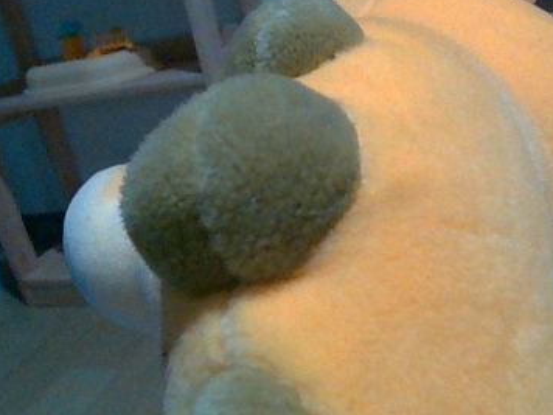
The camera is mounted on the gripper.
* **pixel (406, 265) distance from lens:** 6.6 centimeters
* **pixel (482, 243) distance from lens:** 7.1 centimeters
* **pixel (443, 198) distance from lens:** 7.1 centimeters
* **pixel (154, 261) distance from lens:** 6.8 centimeters
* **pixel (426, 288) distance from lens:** 6.5 centimeters
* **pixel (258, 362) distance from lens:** 5.9 centimeters
